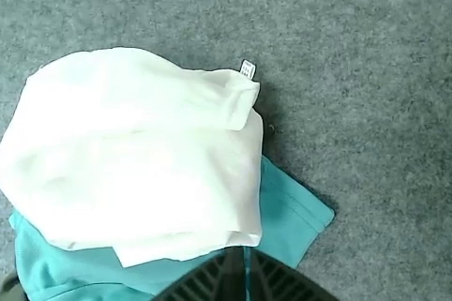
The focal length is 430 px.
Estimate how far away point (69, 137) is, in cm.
23.1
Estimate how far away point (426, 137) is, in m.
0.28
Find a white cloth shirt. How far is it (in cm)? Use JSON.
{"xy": [129, 153], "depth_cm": 22.7}
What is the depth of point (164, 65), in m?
0.25
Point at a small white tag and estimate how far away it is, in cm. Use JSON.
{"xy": [248, 68], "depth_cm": 28.4}
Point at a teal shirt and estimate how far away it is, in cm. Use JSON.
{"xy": [81, 292], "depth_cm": 24.8}
